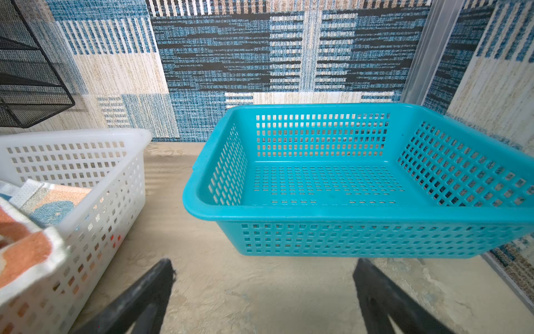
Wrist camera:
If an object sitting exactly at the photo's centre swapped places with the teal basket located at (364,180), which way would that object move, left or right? Right.
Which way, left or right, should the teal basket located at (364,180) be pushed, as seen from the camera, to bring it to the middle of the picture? Left.
